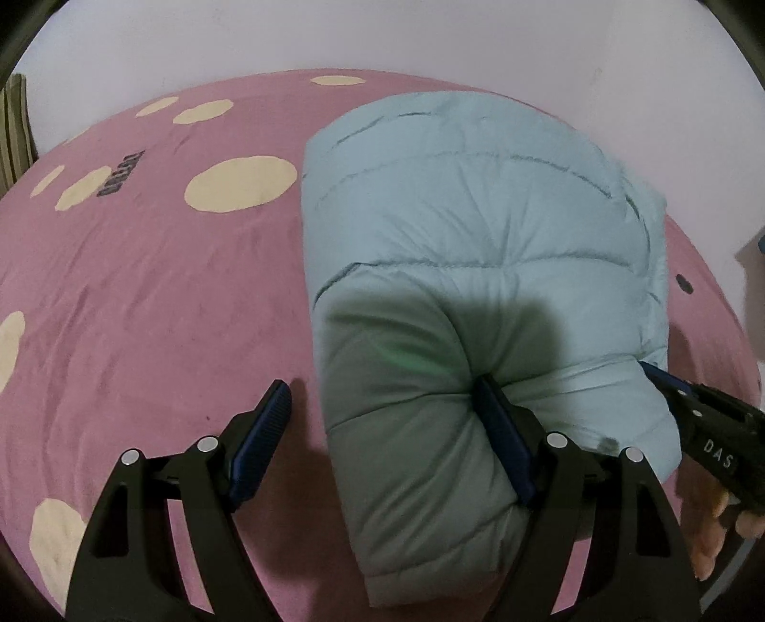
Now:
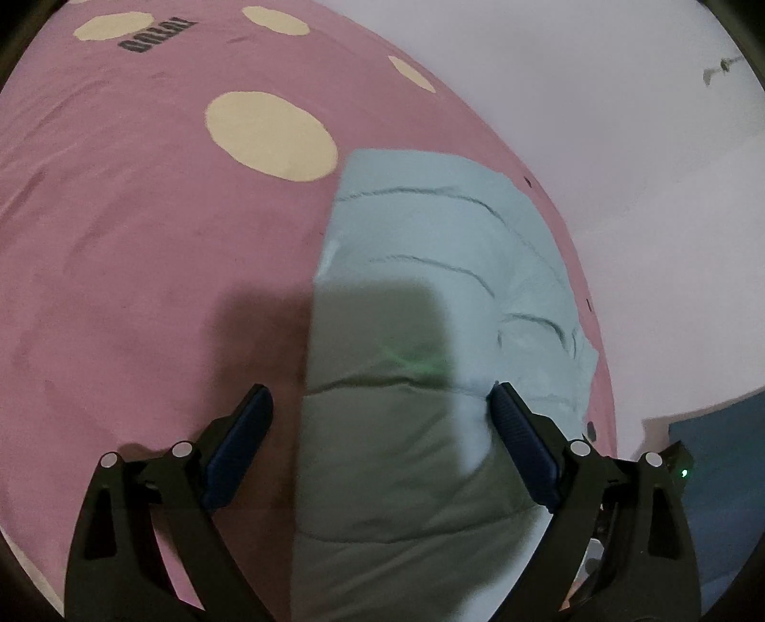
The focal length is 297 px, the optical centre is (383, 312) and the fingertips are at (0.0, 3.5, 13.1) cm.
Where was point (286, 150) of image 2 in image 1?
[254, 186]
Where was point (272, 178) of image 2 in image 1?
[250, 209]
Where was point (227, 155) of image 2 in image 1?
[211, 213]
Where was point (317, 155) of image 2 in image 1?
[279, 176]
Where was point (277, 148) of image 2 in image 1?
[245, 189]
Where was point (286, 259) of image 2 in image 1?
[278, 252]
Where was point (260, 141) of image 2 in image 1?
[231, 192]
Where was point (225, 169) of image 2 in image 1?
[213, 221]
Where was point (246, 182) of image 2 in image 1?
[232, 220]
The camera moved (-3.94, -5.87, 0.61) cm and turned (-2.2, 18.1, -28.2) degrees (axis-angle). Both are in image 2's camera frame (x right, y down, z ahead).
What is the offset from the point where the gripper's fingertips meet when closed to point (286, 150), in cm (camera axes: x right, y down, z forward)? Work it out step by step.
Same point in image 1: (254, 186)
Lens distortion: too large to triangulate
Depth ≈ 17.0 cm
Right of the camera ≈ -6.5 cm
Down from the camera ≈ -10.9 cm
Offset = (right, down, depth) - fingertips = (-6.5, -10.9, 17.0) - (0.0, 3.5, 13.1) = (-6.5, -14.4, 3.9) cm
Is that point where the fingertips would close? no
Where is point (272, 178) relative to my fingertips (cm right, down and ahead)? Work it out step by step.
Same point in image 1: (250, 209)
Lens distortion: too large to triangulate
Depth ≈ 15.6 cm
Right of the camera ≈ -6.7 cm
Down from the camera ≈ -8.0 cm
Offset = (right, down, depth) - fingertips = (-6.7, -8.0, 15.6) - (0.0, 3.5, 13.1) = (-6.7, -11.5, 2.5) cm
Is that point where the fingertips would close? no
